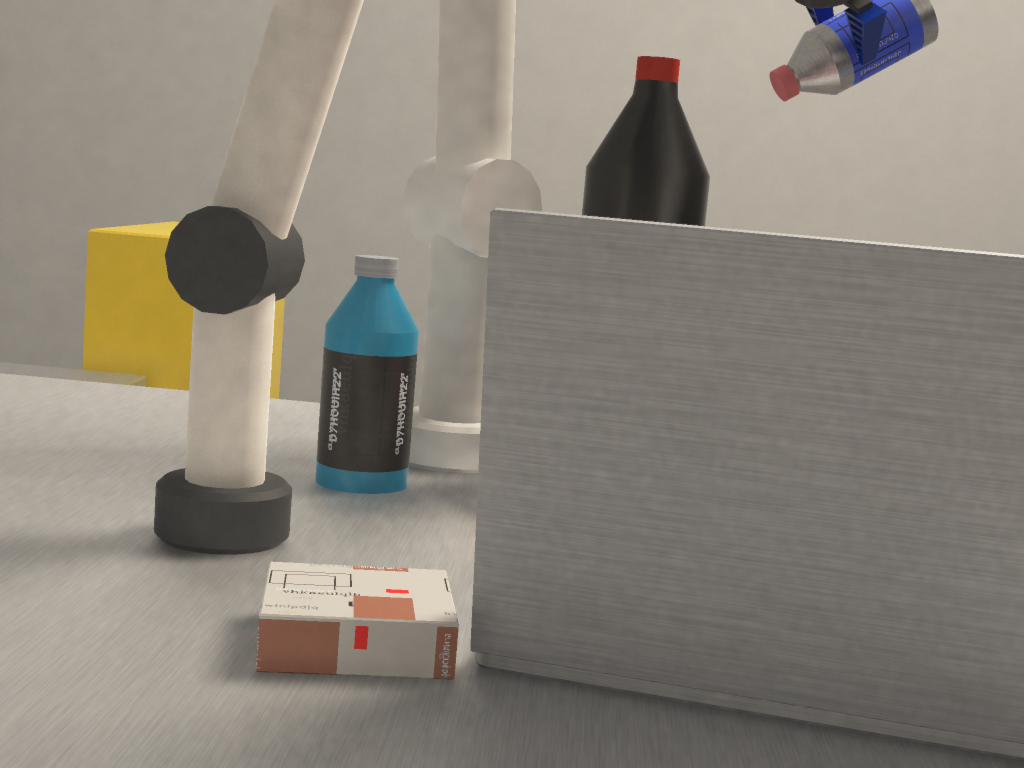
<question>The bottle near <368, 385>: more than 68 cm from the lens or not? Write 1 for yes and 0 for no.</question>
<answer>1</answer>
<question>At what distance from the camera does the laptop near <756, 474> appear in cm?</question>
<answer>58.3 cm</answer>
<question>How do the spot at pixel <278, 269> and the spot at pixel <929, 749> compare, which is closer to the camera?</question>
<answer>the spot at pixel <929, 749></answer>
